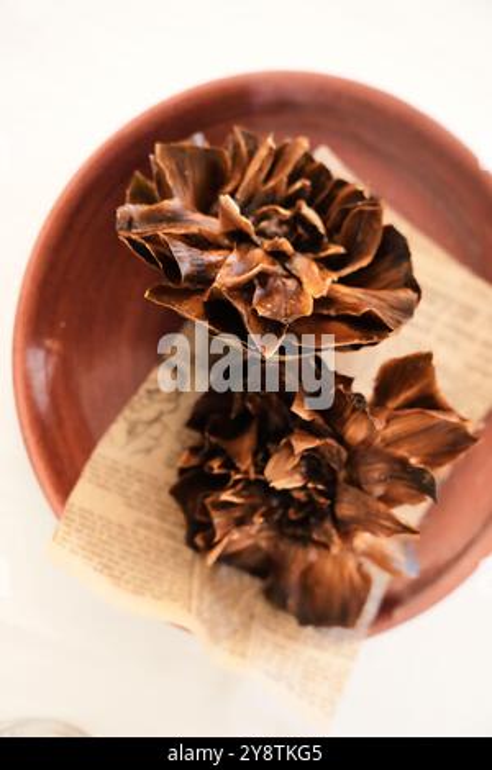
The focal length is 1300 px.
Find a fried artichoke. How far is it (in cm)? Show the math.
Location: (317, 482)
Endpoints: (195, 548), (455, 413)
Apparent size = √((455 − 195)² + (548 − 413)²) = 293 px
Actual size ≈ 11.0 cm
Depth = focal length × actual size ÷ apparent size = 1300 × 11.0 ÷ 293 = 48.8 cm
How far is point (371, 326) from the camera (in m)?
0.452
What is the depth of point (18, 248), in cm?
56.8
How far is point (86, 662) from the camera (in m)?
0.571
